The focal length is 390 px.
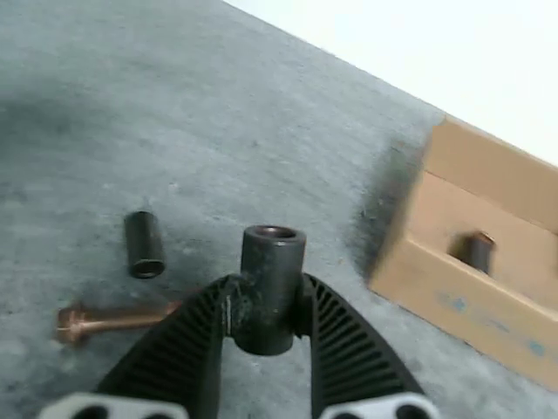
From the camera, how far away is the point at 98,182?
0.24m

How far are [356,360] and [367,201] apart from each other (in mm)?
214

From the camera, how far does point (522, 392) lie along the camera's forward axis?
21.7 cm

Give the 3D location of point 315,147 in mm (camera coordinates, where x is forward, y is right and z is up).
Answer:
(323, 22, 51)

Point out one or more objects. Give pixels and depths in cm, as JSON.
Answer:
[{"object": "black sleeve", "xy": [273, 263], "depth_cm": 11.3}, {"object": "cardboard box", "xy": [488, 300], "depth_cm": 20.5}]

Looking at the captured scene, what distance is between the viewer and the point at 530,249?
303 mm

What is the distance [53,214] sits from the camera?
0.722 feet

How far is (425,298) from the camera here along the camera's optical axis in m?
0.22

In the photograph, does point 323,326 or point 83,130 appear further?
point 83,130

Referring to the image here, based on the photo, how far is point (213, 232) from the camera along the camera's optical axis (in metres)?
0.24

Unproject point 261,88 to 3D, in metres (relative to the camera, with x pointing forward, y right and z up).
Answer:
(0.364, -0.025, 0.112)

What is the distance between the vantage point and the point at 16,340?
0.568 feet

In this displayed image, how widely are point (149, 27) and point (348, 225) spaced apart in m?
0.29

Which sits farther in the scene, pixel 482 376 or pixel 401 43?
pixel 401 43

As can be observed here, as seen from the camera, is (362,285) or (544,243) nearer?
(362,285)

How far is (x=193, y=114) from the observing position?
1.024 feet

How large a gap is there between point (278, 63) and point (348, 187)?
0.588 ft

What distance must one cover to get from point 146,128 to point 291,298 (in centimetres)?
21.6
